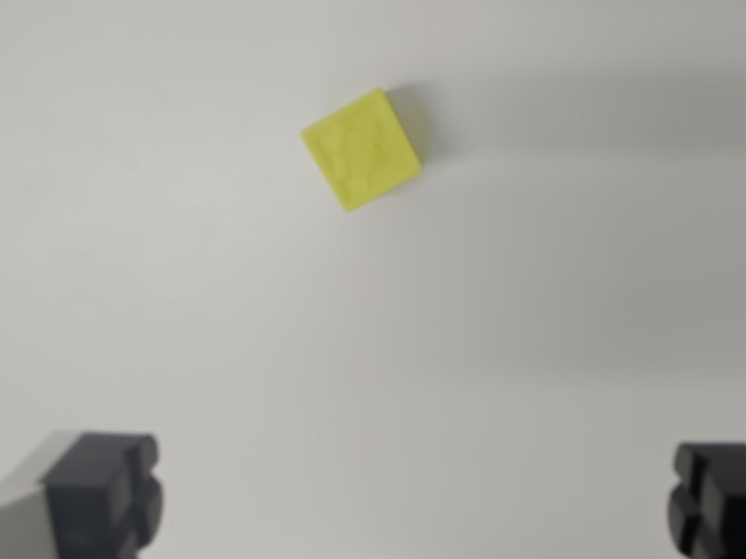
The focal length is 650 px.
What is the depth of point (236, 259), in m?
0.456
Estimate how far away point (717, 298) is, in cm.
45.0
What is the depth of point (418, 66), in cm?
42.3
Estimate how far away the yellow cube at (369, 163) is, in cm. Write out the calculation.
Actual span: about 5.5 cm
Edges: (340, 109), (386, 193)
Apparent span = sqrt((386 - 340)^2 + (193 - 109)^2) = 96 px
Depth = focal length * actual span / apparent span = 650 * 5.5 / 96 = 37.2 cm
